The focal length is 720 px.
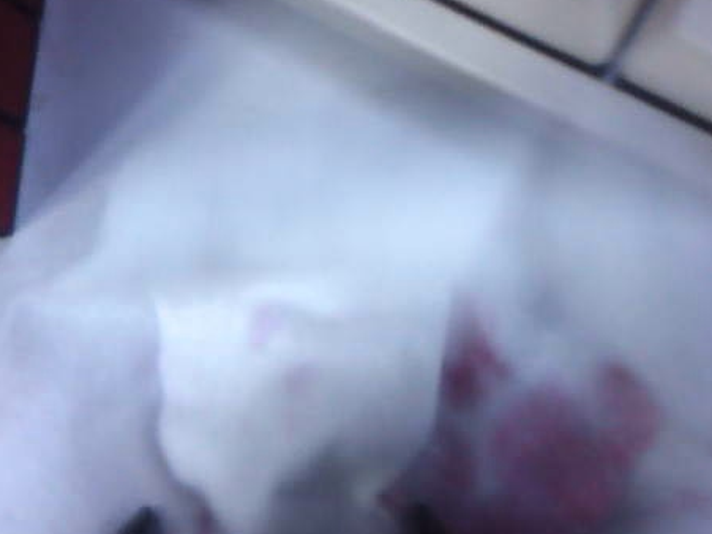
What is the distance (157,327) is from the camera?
0.12m

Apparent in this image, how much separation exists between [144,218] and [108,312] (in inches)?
0.65

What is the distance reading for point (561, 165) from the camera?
0.354 feet

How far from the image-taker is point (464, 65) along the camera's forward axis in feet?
0.28

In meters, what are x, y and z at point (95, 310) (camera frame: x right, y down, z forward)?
(-0.043, 0.007, 0.119)

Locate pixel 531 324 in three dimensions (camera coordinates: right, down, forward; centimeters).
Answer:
(2.6, 0.9, 10.8)

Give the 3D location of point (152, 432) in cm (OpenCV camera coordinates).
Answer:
(-3.3, 2.6, 11.6)

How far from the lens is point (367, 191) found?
0.11 metres

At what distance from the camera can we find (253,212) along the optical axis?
4.57 inches

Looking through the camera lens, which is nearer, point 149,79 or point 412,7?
point 412,7

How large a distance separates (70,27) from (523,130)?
0.261ft

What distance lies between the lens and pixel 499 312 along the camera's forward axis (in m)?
0.11

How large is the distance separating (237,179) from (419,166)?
0.098 feet

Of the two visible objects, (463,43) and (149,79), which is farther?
(149,79)

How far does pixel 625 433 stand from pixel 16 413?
0.315 ft

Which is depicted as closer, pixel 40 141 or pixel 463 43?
pixel 463 43

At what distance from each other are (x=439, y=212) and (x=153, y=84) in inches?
2.08

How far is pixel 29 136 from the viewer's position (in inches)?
4.88

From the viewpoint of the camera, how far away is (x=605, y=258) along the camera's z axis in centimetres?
10.6

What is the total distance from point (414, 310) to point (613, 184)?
35 millimetres

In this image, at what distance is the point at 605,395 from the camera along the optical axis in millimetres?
105
